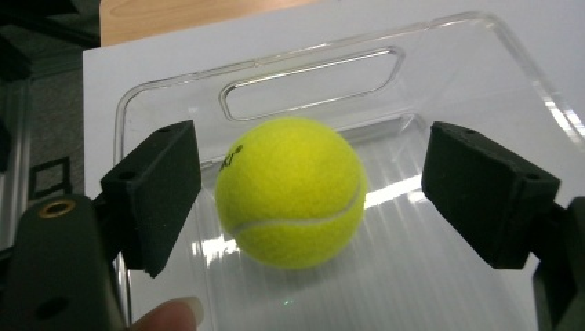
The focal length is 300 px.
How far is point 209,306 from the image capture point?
147 millimetres

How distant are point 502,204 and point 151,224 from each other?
8.8 centimetres

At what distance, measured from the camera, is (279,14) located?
0.235 meters

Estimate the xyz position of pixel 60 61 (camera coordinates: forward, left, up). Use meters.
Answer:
(1.068, 0.833, 0.374)

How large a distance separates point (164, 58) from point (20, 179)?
971 mm

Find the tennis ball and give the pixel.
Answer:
[291, 191]

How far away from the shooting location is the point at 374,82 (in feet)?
0.676

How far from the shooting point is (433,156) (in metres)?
0.098

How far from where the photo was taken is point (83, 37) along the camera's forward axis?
1.008 m

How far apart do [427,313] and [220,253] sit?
0.353 feet

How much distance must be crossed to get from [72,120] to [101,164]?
3.280ft

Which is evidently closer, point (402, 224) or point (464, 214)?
point (464, 214)

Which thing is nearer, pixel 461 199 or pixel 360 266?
pixel 461 199

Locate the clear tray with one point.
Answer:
(482, 83)

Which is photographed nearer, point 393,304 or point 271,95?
point 393,304

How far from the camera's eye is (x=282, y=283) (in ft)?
0.493

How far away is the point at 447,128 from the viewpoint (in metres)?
0.095

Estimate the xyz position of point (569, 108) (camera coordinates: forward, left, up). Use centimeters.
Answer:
(19.1, -17.9, 3.7)

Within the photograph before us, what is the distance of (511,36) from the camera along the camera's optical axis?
21.8 centimetres
